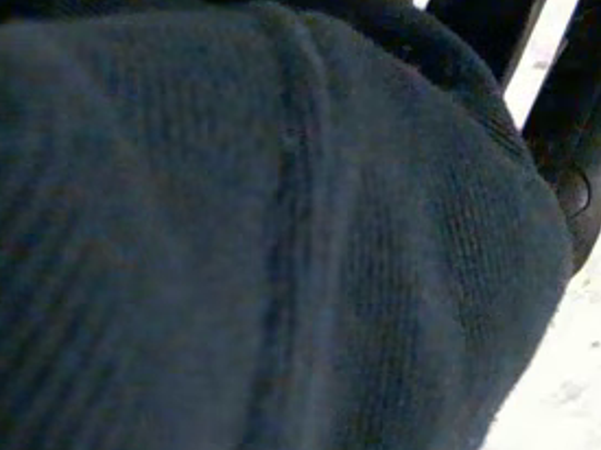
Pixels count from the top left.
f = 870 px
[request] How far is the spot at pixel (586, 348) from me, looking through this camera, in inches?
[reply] 21.8 in.
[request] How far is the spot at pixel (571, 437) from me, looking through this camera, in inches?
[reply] 22.3 in.
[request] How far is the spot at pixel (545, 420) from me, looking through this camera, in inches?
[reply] 22.1 in.
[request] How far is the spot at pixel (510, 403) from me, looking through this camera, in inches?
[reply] 21.8 in.
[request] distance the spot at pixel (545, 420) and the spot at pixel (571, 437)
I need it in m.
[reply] 0.024 m.
